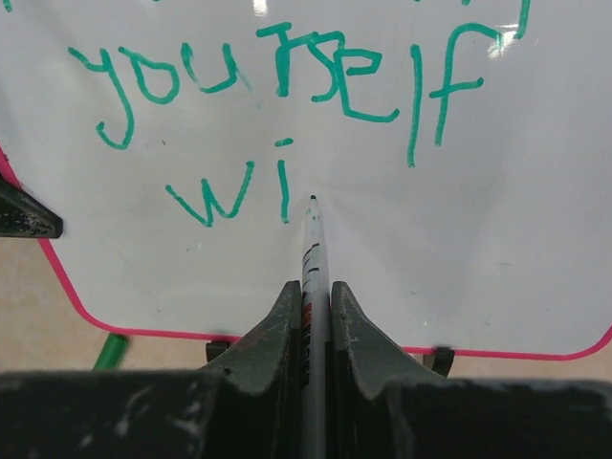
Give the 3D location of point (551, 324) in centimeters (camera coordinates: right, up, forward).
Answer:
(15.4, -6.0, 24.7)

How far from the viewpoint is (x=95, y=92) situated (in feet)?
0.592

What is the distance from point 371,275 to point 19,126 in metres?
0.187

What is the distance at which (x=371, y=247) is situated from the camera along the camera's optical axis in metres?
0.222

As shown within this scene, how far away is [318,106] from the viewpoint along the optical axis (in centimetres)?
17.5

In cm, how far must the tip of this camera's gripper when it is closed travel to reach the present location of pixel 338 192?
6.7

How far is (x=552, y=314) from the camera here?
0.792 ft

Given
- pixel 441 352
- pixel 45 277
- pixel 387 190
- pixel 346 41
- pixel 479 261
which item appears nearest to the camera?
pixel 346 41

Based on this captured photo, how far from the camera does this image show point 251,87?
173mm

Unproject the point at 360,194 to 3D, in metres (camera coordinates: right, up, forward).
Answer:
(0.027, 0.017, 0.201)

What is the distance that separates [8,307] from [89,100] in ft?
0.702

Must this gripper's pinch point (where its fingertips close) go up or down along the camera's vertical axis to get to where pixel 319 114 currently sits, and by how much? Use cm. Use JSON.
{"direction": "up", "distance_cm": 7.1}

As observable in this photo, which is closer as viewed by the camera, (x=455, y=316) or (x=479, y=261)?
(x=479, y=261)

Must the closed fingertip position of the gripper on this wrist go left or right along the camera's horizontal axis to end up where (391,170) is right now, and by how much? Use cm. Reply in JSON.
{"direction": "right", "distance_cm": 3.4}

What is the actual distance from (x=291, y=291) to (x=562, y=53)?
0.450 feet

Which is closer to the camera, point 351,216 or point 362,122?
point 362,122

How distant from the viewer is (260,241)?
226 mm

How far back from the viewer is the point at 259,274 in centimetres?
24.2

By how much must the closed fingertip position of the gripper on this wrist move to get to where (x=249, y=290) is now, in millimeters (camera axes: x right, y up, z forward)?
(-39, -15, 103)

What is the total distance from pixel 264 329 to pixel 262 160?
0.376 feet

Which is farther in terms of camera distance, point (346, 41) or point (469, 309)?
point (469, 309)

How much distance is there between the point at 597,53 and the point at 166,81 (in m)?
0.171

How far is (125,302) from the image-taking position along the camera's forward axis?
26.9cm

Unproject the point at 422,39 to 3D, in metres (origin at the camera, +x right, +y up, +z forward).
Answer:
(0.044, 0.072, 0.154)

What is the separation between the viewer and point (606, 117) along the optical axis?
0.541 feet

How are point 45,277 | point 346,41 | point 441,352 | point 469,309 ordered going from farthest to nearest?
point 45,277 > point 441,352 > point 469,309 > point 346,41

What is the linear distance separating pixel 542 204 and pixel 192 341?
0.809ft
